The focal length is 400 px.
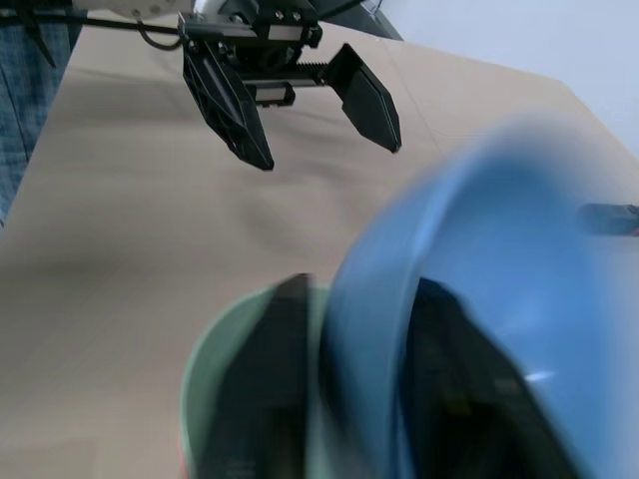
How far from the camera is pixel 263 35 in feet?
0.744

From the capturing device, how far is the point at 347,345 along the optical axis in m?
0.071

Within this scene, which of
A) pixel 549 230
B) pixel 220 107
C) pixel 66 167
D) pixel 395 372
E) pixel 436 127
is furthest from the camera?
pixel 436 127

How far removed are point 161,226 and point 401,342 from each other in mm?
248

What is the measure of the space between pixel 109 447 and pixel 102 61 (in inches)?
13.17

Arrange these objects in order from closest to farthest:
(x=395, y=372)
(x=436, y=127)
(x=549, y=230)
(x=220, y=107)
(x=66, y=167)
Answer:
(x=395, y=372)
(x=549, y=230)
(x=220, y=107)
(x=66, y=167)
(x=436, y=127)

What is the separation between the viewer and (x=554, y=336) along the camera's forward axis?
0.145 meters

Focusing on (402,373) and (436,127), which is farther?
(436,127)

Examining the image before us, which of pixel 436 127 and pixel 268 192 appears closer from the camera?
pixel 268 192

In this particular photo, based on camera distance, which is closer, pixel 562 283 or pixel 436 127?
pixel 562 283

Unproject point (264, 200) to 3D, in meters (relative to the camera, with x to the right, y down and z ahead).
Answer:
(-0.041, -0.031, 0.319)

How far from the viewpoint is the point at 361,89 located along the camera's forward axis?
260mm

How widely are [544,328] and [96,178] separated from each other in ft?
0.973

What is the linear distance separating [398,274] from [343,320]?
1.4 cm

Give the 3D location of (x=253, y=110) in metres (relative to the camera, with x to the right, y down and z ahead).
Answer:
(-0.032, -0.067, 0.204)

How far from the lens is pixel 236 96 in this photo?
204mm

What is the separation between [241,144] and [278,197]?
117 mm

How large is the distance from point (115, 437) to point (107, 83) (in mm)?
298

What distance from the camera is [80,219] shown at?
0.874 ft

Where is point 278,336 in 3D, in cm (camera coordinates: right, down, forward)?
(-0.6, 1.6, 6.5)

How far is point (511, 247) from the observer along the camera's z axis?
0.140 metres

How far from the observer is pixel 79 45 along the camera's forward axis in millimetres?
369

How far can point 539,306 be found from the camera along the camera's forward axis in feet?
0.481
